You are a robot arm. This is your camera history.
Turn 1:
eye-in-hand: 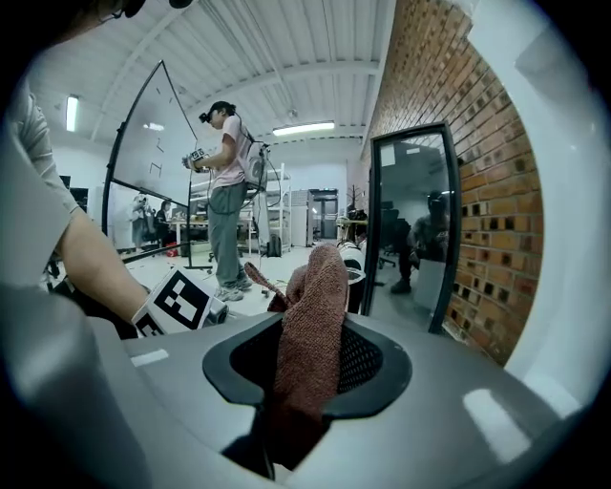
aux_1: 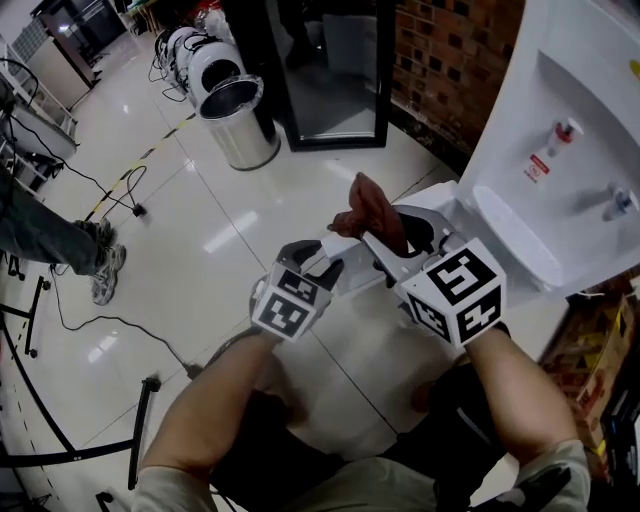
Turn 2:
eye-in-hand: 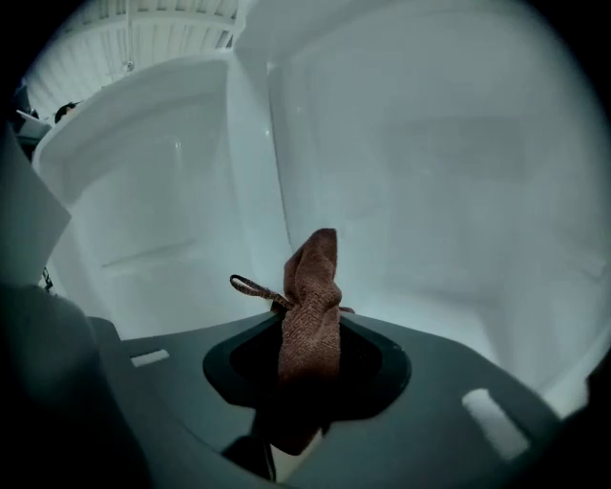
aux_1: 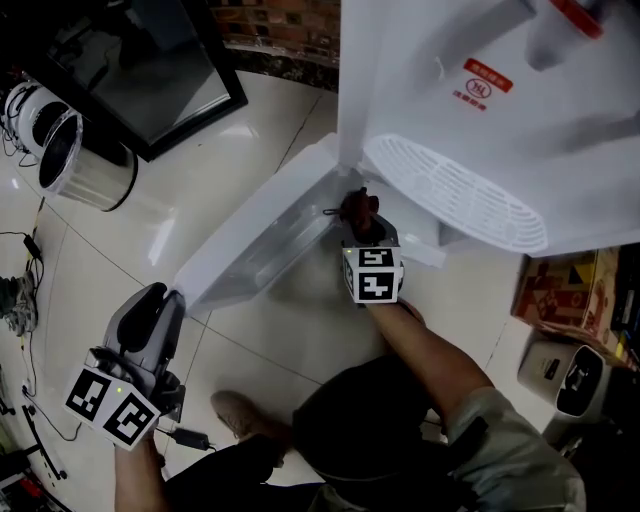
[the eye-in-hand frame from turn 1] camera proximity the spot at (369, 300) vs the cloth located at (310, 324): cloth located at (310, 324)
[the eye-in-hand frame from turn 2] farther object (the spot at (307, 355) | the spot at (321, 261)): spot at (321, 261)
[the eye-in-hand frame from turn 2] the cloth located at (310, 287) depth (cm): 8.2
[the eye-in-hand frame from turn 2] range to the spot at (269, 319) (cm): 8.0
